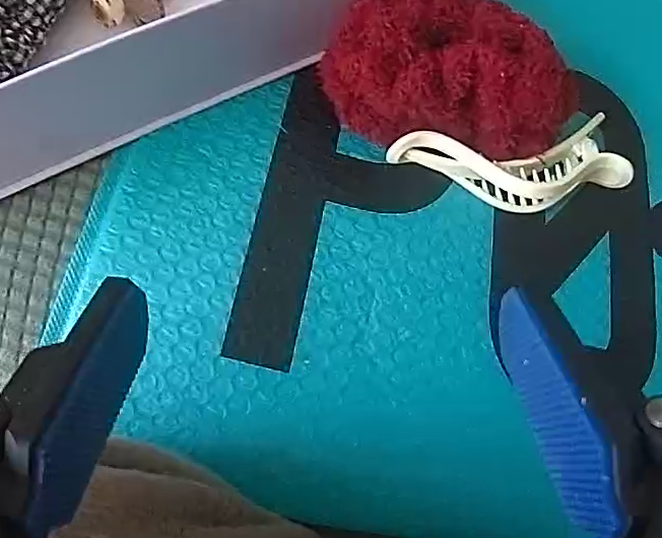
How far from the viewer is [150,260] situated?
0.266 meters

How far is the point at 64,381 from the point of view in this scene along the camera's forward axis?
0.086m

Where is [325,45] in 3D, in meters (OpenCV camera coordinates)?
(-0.003, -0.116, 0.310)

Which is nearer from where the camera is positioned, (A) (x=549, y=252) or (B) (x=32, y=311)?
(B) (x=32, y=311)

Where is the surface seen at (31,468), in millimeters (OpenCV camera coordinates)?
(-37, 28, 72)

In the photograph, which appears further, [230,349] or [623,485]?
[230,349]

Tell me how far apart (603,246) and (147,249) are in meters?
0.222

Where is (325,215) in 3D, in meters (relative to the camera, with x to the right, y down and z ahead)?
(-0.003, -0.024, 0.285)

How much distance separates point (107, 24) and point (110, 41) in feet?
0.278

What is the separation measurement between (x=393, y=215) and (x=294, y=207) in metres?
0.046

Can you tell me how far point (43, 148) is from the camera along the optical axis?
0.840 ft

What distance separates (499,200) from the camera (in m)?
0.292

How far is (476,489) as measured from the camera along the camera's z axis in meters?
0.254

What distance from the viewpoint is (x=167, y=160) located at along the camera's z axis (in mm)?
283

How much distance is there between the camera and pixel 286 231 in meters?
0.280

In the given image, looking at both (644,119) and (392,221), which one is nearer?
(392,221)

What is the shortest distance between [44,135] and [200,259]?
0.088 meters

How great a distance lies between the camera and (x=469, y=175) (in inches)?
11.47

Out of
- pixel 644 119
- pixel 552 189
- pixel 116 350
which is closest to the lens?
pixel 116 350

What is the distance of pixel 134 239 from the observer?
268mm

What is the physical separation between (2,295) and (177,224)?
87mm

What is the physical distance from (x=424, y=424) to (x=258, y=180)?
133 millimetres

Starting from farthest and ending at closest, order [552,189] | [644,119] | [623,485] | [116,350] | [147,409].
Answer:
[644,119] → [552,189] → [147,409] → [116,350] → [623,485]
